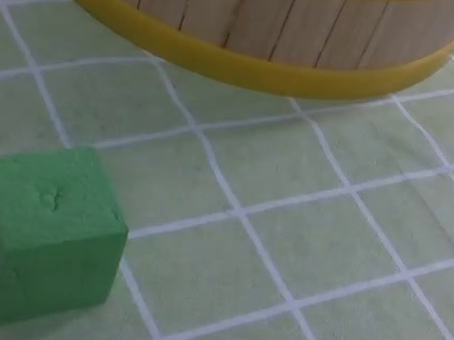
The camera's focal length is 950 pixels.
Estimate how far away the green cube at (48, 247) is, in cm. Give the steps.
Physical size ~ 4.7 cm
Edge pixels: (29, 152), (61, 311)
Size in the image = sqrt((61 - 29)**2 + (311 - 152)**2) = 162 px
Depth = focal length * physical size / size in the image = 950 * 4.7 / 162 = 27.6 cm
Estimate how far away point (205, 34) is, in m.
0.363
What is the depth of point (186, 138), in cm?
34.6
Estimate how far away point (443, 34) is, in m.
0.396
